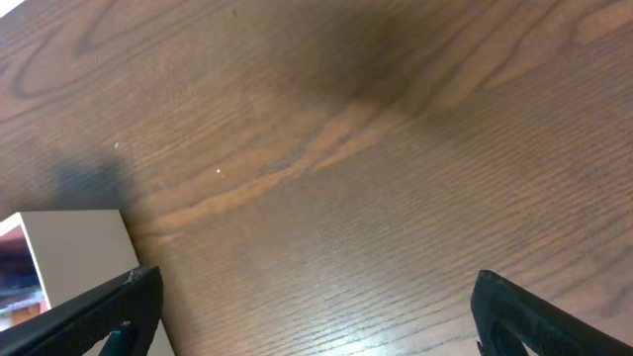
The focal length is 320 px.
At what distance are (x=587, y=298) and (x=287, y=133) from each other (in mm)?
257

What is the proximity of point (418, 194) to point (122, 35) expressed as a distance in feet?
1.135

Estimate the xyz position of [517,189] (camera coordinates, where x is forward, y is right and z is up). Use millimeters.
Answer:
(239, 153, -10)

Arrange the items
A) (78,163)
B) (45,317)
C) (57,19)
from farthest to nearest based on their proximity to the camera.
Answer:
(57,19) > (78,163) > (45,317)

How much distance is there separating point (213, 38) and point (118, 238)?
0.215 meters

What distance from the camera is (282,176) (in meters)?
0.286

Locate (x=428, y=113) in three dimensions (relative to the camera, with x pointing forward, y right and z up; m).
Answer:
(0.259, 0.093, 0.051)

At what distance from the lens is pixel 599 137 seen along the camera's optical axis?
0.228m

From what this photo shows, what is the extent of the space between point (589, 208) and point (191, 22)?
37.9 centimetres

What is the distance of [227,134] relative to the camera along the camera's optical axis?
0.302 metres

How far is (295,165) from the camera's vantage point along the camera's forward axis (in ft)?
0.930

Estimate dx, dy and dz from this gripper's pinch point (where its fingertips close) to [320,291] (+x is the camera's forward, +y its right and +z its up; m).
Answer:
(0.175, 0.006, -0.062)

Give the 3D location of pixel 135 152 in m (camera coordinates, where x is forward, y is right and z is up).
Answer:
(0.327, -0.182, 0.024)

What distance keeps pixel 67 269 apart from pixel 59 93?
22.1 cm

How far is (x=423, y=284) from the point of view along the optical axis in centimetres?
25.0

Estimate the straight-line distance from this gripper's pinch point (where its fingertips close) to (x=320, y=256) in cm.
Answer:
18.1

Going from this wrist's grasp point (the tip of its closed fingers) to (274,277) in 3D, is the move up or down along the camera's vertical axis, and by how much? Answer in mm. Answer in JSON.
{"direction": "down", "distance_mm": 54}

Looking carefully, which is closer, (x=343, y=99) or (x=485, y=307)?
(x=485, y=307)

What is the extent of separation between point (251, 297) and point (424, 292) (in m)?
0.147

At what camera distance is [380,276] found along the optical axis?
25.9 cm

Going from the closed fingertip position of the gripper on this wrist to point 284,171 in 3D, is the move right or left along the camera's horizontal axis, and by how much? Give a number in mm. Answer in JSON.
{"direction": "left", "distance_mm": 26}

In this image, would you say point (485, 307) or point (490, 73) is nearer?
point (485, 307)

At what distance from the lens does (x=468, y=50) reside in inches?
10.02

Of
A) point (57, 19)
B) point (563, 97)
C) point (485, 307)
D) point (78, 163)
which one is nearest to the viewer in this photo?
point (485, 307)

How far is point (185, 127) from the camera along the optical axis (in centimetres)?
31.4

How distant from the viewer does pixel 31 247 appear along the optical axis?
23.3cm
